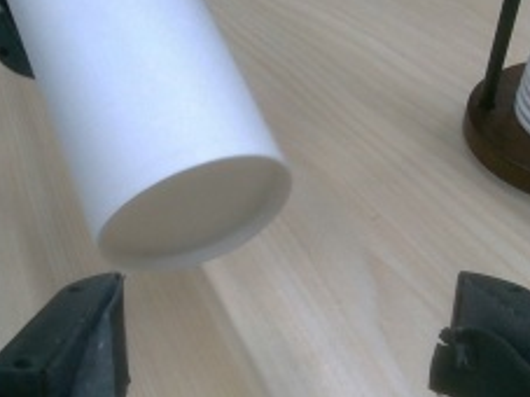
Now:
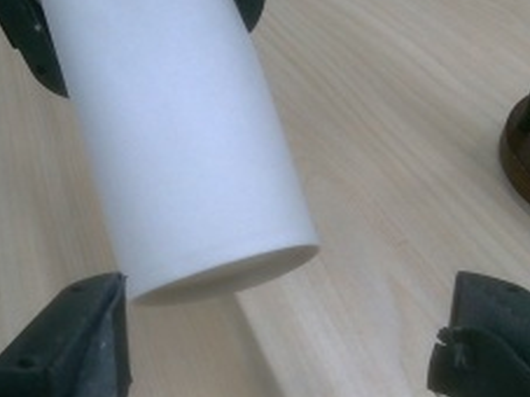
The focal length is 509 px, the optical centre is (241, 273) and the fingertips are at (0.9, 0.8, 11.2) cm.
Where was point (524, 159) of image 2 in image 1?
[486, 134]
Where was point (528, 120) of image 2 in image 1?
[488, 98]
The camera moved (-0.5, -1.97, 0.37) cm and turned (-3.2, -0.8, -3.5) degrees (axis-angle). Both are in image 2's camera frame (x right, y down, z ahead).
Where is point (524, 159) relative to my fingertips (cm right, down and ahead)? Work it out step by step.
Same point in image 1: (486, 134)
Lens distortion: small
With the camera's turn undone = (486, 134) rotated by (3.2, 0.8, 3.5) degrees = (508, 118)
Parallax in y = 118 - 159 = -41 px
Pixels from centre = 118 - 273 = -155 px
Depth = (focal length · move down - pixels from centre · move ahead) / parallax = (509 · (-1.97) - (-155) · 0.37) / (-41) = (-1002.73 - (-57.35)) / (-41) = -945.38 / (-41) = 23.1 cm
Right of the camera = (x - centre x) · depth / focal length = (524 - 241) · 23.1 / 509 = 12.8 cm
Down from the camera = (y - centre y) · depth / focal length = (159 - 273) · 23.1 / 509 = -5.2 cm
From the fingertips = (right, down, depth) - fingertips = (12.8, -5.2, 23.1) - (0.9, 0.8, 11.2) = (11.9, -6.0, 11.9) cm
Between the fingers? no
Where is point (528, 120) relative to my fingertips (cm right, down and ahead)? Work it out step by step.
Same point in image 1: (488, 98)
Lens distortion: small
With the camera's turn undone = (488, 98) rotated by (3.2, 0.8, 3.5) degrees = (513, 80)
Parallax in y = 80 - 120 = -40 px
Pixels from centre = 80 - 273 = -193 px
Depth = (focal length · move down - pixels from centre · move ahead) / parallax = (509 · (-1.97) - (-193) · 0.37) / (-40) = (-1002.73 - (-71.41)) / (-40) = -931.32 / (-40) = 23.3 cm
Right of the camera ≈ 13.4 cm
Down from the camera ≈ -7.0 cm
From the fingertips = (right, down, depth) - fingertips = (13.4, -7.0, 23.3) - (0.9, 0.8, 11.2) = (12.5, -7.8, 12.1) cm
Between the fingers? no
